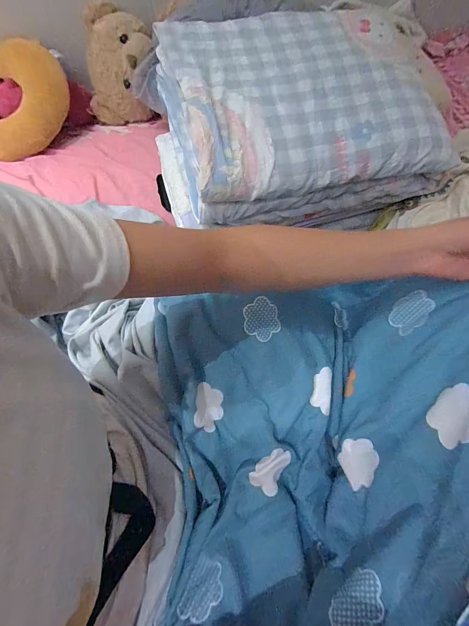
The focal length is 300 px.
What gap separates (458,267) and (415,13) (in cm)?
122.5

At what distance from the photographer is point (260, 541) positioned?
391mm

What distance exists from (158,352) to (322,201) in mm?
372

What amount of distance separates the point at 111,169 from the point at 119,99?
7.39 inches

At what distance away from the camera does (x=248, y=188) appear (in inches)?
16.84

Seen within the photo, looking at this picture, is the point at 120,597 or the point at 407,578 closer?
the point at 407,578

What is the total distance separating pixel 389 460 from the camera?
1.225ft

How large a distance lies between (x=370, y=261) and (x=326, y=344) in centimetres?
20.3

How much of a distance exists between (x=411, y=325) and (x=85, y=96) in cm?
100.4

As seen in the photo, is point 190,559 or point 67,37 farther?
point 67,37

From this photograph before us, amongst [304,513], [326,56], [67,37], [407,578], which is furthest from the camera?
[67,37]

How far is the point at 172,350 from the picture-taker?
1.408 feet

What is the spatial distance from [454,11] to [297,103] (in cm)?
114.1

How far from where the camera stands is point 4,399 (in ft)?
0.627

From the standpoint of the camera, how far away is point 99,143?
32.35 inches

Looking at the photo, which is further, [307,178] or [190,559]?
[307,178]

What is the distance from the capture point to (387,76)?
1.490 ft

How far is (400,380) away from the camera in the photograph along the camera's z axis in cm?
39.0

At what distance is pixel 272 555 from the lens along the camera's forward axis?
1.262 ft

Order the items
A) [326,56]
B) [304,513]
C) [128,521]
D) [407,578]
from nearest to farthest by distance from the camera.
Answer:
[407,578]
[128,521]
[304,513]
[326,56]

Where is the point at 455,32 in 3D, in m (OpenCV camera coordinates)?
(0.820, -1.042, 1.021)

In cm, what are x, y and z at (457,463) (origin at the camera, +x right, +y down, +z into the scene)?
(23.0, 15.4, 29.8)

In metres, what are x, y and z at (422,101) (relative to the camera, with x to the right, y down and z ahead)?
(0.306, -0.344, 0.453)
